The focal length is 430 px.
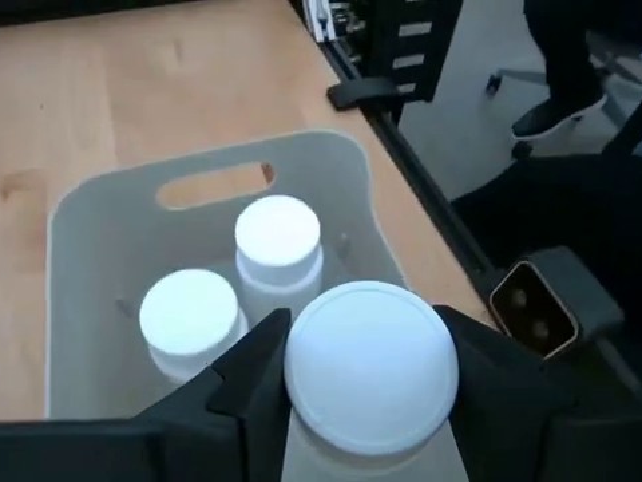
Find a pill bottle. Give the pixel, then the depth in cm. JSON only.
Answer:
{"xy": [371, 364], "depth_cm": 8.3}

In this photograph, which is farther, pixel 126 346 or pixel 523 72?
pixel 523 72

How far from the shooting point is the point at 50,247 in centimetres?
16.3

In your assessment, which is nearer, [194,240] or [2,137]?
[194,240]

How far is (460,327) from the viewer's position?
3.54 inches

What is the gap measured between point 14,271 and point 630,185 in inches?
25.56

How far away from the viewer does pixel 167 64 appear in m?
0.37

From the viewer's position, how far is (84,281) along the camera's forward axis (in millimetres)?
182

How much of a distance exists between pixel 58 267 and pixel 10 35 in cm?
35.5

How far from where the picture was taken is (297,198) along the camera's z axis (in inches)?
8.65

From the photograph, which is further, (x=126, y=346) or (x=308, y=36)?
(x=308, y=36)

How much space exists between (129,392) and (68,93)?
26.4 centimetres

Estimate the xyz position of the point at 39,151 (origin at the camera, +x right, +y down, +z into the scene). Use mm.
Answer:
(-201, -63, 305)

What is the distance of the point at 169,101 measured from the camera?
13.59 inches

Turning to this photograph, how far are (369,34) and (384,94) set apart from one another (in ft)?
0.79

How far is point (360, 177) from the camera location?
0.685 feet

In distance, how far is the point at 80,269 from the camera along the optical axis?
0.18 m

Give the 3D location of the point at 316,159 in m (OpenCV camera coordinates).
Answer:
(-0.002, -0.039, 0.210)
